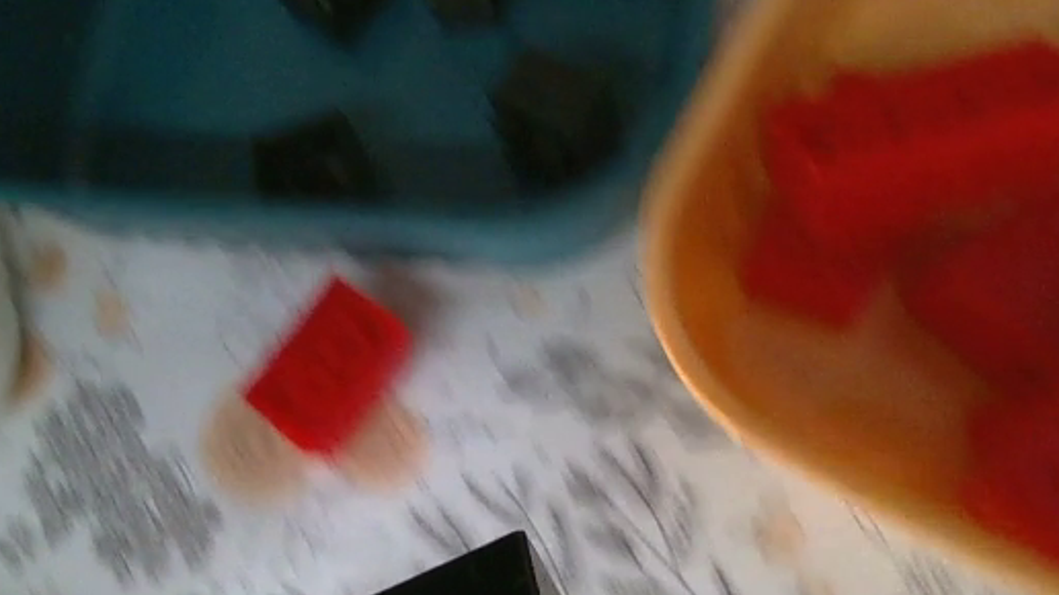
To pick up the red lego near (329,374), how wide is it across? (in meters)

0.047 m.

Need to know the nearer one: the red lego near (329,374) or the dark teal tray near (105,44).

The red lego.

